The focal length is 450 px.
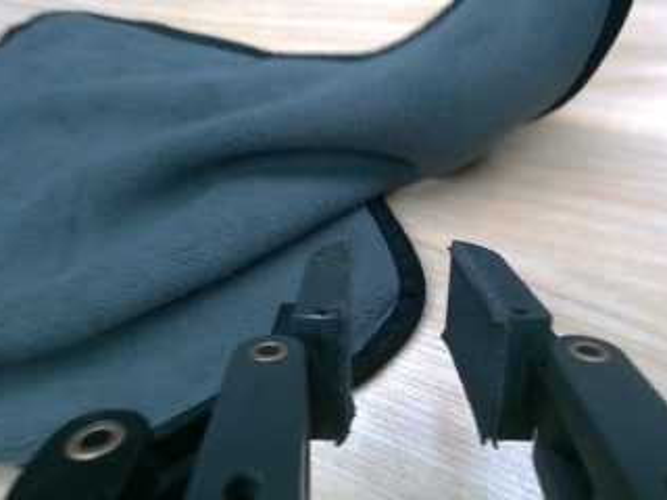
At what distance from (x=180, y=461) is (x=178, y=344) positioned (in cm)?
11.1

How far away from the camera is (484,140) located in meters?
0.168

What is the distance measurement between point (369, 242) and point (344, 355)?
10.8cm

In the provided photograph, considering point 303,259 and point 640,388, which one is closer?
point 640,388

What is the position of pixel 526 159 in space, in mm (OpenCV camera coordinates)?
(84, -39, 191)

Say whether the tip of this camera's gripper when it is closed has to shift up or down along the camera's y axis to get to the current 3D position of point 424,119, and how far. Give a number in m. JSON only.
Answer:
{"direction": "up", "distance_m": 0.053}

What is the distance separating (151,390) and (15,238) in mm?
113

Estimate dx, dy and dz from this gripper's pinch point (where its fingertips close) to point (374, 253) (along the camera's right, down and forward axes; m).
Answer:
(0.000, -0.005, 0.067)

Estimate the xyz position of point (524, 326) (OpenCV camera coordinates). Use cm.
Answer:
(3.1, 1.2, 7.2)

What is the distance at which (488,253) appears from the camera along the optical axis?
3.81 inches

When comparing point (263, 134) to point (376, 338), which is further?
point (263, 134)

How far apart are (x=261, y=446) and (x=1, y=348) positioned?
6.88 inches

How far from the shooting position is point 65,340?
6.97 inches

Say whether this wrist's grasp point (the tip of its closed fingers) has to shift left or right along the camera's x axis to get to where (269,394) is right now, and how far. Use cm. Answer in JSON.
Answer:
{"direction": "left", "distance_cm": 2.4}

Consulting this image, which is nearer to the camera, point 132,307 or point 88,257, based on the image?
point 132,307

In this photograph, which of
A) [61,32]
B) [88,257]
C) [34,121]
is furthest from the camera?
[61,32]

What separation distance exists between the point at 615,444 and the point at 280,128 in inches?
6.05

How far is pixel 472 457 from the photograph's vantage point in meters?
0.134

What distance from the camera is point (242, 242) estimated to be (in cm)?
17.9

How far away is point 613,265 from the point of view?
0.518ft

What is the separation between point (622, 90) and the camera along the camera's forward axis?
203mm

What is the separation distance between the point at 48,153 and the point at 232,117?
124 millimetres

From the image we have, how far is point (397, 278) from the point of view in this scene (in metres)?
0.170

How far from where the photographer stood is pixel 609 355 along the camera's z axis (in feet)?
0.217

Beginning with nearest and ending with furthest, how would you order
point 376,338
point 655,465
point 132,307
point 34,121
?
point 655,465 < point 376,338 < point 132,307 < point 34,121

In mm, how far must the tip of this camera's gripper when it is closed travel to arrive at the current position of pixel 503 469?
71

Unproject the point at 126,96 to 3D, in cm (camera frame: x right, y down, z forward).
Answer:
(-11.6, -8.6, 26.2)
